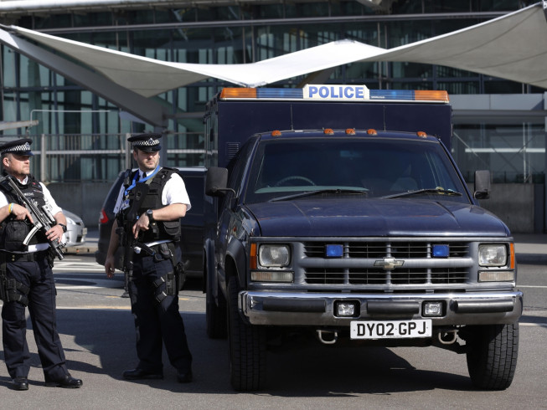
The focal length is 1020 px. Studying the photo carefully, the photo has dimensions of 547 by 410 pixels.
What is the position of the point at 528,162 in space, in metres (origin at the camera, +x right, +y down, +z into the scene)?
(6.66, -1.11, 26.74)

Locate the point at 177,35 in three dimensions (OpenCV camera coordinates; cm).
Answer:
(-314, -553, 3318)

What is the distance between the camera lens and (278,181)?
7892mm

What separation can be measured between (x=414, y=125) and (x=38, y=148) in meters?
21.7

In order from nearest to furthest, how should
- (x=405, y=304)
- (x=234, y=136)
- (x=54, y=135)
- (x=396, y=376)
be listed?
(x=405, y=304) < (x=396, y=376) < (x=234, y=136) < (x=54, y=135)

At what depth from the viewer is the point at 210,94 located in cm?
3304

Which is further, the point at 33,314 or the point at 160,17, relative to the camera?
the point at 160,17

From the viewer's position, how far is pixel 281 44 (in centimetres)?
3232

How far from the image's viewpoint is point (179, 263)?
764 centimetres

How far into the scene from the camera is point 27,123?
29.3 meters

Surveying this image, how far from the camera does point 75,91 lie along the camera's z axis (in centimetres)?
3449

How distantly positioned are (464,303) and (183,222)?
7.17 meters

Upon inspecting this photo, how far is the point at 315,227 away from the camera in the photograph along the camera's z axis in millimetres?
6640

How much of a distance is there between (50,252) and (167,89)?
18439mm

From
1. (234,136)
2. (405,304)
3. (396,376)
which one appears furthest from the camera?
(234,136)

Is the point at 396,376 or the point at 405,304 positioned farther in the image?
the point at 396,376

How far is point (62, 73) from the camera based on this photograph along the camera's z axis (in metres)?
24.6

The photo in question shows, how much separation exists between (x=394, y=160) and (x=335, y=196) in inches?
28.7

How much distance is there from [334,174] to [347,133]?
502 mm

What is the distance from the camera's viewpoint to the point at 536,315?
11.2 meters

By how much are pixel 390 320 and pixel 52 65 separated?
765 inches

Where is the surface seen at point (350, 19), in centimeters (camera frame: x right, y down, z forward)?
(236, -569, 3131)

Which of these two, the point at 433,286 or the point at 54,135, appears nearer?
the point at 433,286
